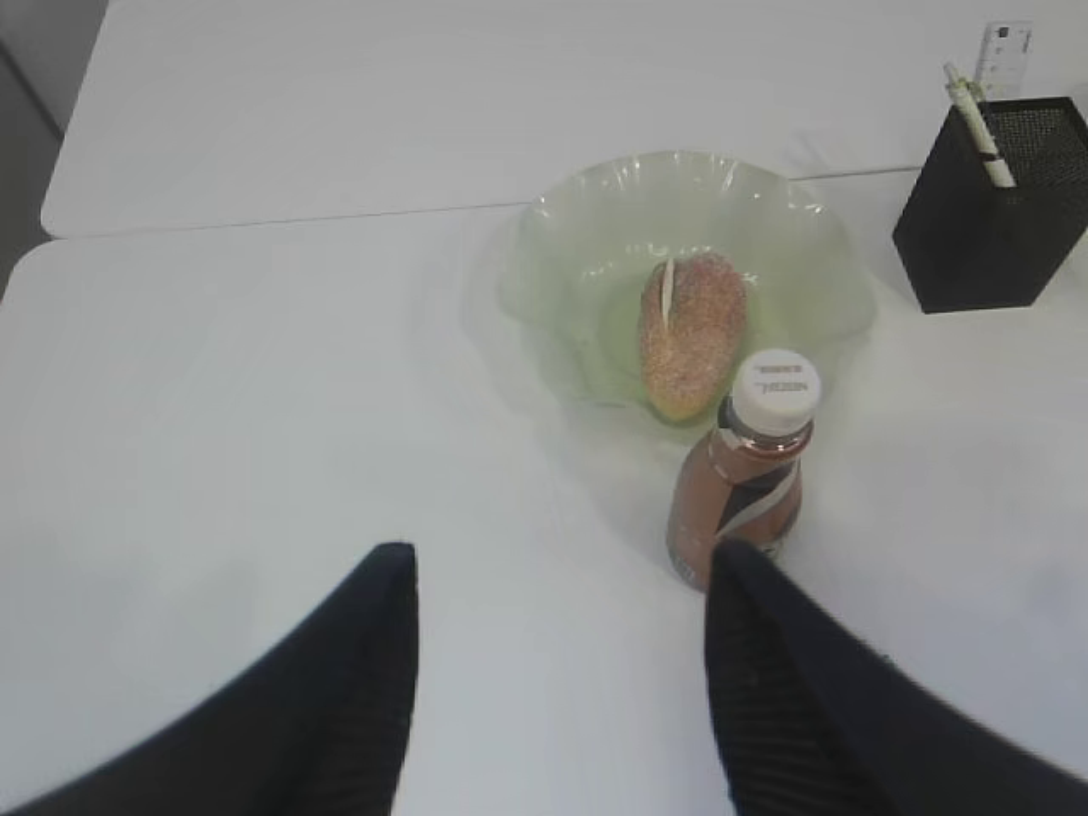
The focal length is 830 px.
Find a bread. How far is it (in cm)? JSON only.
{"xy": [689, 332], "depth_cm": 46.5}
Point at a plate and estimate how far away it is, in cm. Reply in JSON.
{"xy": [799, 274], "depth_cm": 52.9}
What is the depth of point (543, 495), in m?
0.47
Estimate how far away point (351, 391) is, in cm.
51.8
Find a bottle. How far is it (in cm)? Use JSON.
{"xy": [747, 468], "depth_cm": 34.3}
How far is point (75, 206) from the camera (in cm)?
62.0
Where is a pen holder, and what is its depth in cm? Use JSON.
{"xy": [995, 204], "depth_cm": 46.4}
